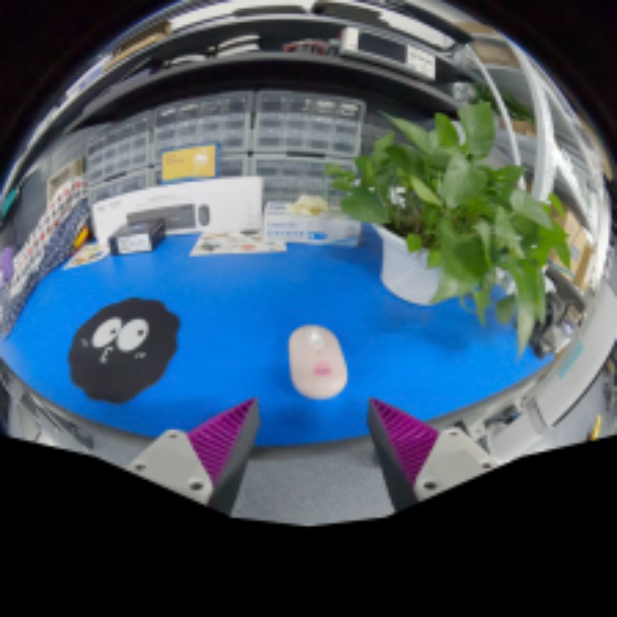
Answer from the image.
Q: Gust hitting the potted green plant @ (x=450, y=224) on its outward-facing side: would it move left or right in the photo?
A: Left
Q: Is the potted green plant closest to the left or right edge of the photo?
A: Right
